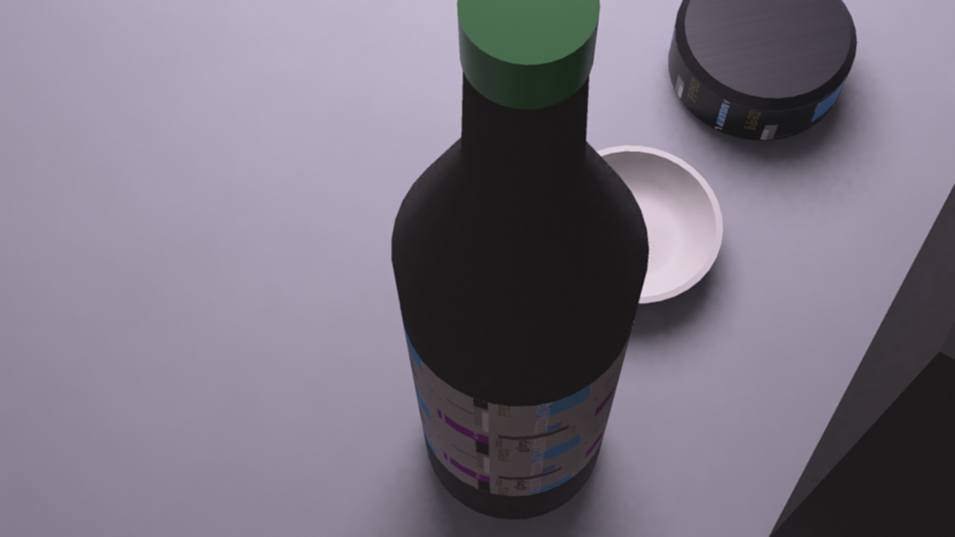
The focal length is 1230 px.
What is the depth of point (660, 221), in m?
0.567
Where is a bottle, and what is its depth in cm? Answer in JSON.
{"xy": [519, 266], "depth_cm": 32.0}
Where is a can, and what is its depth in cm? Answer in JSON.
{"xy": [761, 63], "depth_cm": 56.6}
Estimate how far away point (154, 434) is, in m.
0.532
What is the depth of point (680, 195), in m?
0.567
